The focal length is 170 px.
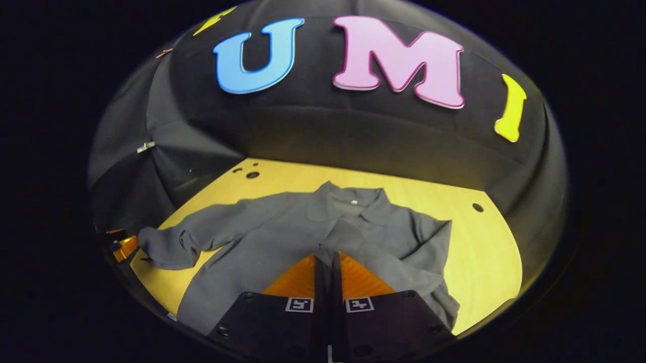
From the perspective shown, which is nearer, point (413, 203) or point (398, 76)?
point (398, 76)

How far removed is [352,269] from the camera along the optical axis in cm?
10.6

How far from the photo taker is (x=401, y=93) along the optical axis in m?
0.32

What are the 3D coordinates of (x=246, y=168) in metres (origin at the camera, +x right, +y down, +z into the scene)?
(-0.322, -0.080, 0.609)

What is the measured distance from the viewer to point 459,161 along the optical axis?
1.359ft

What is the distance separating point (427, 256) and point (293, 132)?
0.53 metres

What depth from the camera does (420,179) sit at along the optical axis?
535 mm

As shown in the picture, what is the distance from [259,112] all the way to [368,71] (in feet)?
1.14

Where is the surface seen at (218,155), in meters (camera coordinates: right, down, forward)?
(-0.469, -0.155, 0.595)

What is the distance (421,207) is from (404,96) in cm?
35.2

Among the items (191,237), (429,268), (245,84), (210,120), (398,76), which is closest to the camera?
(429,268)

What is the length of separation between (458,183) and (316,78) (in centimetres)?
65.9

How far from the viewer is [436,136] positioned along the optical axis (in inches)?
14.88

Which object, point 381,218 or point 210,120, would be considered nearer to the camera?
point 381,218

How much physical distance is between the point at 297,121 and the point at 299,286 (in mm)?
482

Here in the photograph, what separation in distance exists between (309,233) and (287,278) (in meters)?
0.25

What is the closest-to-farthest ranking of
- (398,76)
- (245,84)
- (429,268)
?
(429,268), (398,76), (245,84)

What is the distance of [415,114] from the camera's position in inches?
13.74

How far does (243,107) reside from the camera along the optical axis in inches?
16.66

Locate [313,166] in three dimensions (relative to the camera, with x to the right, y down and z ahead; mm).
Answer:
(-42, -85, 612)

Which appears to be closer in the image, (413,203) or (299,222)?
(299,222)

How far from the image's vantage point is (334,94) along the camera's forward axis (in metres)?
0.36

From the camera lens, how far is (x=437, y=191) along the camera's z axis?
1.554 feet
